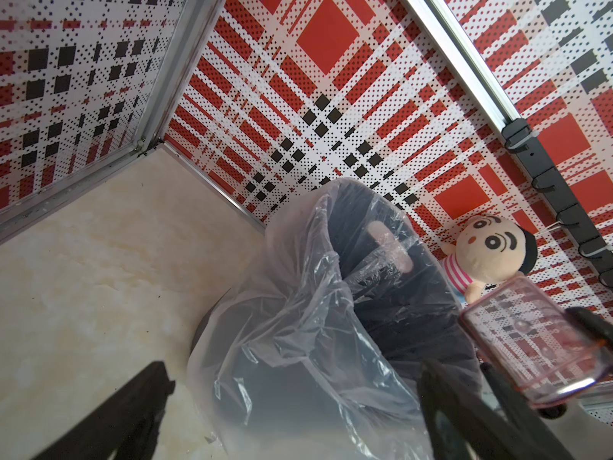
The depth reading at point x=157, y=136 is 52 cm.
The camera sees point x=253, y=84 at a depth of 45 cm.
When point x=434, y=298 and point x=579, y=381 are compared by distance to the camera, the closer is point x=579, y=381.
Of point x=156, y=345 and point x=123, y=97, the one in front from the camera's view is point x=156, y=345.
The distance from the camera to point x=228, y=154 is 55 cm.
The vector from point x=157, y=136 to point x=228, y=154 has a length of 15 cm.
